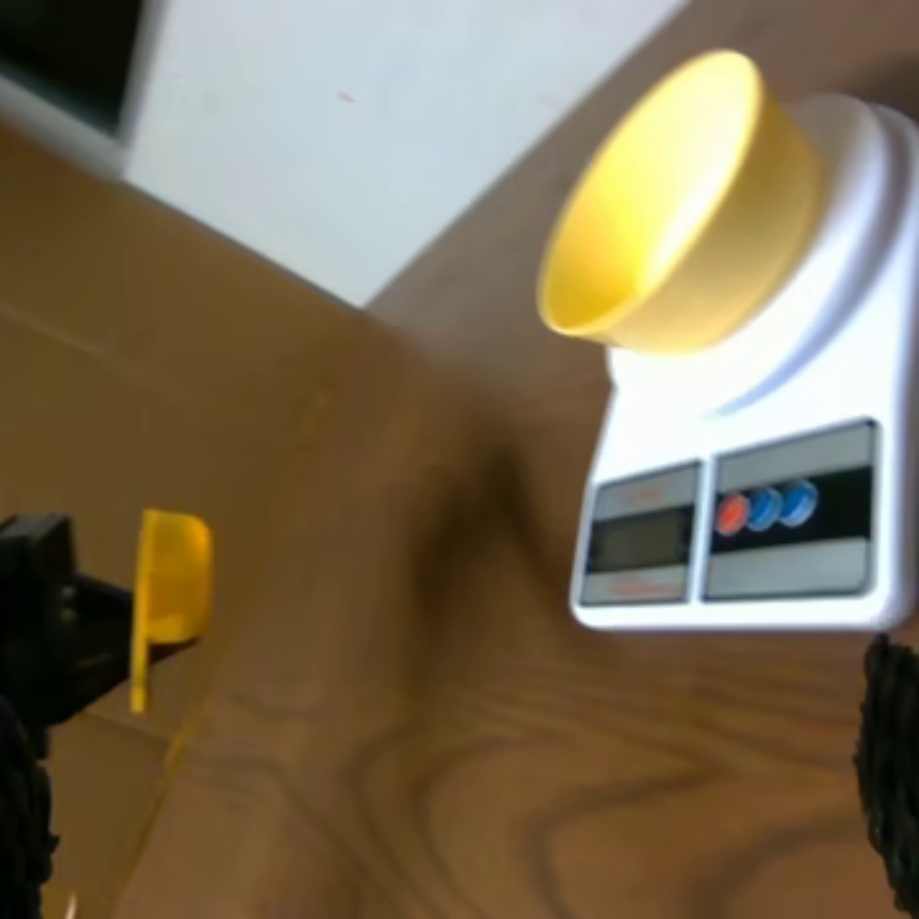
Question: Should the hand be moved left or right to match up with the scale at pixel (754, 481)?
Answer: right

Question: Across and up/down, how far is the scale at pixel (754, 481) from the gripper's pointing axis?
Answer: right 11.4 cm, then down 5.6 cm

